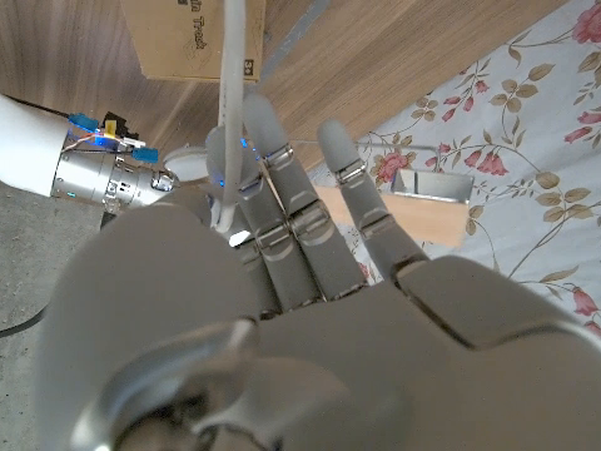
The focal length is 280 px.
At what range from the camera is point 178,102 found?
45.5cm

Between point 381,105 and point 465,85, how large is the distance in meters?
0.128

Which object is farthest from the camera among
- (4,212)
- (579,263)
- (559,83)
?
(4,212)

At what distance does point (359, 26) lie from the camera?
39.7cm

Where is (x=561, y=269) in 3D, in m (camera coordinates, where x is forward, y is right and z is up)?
(0.376, 0.312, -0.050)

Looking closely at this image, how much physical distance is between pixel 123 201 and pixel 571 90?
56.2 centimetres

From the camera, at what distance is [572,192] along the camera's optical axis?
38.1 centimetres

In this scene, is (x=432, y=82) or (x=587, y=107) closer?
(x=587, y=107)

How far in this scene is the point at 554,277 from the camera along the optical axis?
1.243 feet

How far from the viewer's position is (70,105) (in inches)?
16.69

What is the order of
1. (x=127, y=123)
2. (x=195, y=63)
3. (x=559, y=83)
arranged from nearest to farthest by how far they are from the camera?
(x=195, y=63)
(x=559, y=83)
(x=127, y=123)

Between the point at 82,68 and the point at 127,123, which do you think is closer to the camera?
the point at 82,68

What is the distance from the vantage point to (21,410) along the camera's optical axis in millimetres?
498

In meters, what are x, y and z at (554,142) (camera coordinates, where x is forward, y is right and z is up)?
(0.403, 0.322, 0.098)

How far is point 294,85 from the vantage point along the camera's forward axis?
1.530ft

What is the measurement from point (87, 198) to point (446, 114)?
21.54 inches

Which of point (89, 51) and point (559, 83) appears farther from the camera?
point (559, 83)

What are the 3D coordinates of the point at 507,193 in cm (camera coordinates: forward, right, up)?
(42.8, 28.6, 4.0)

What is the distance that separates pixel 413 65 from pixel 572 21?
0.605 feet

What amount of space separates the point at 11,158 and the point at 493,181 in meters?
0.580

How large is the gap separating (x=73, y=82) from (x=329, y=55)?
1.275 feet

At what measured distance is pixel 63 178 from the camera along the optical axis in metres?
0.253

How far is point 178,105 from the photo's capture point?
46.3 cm
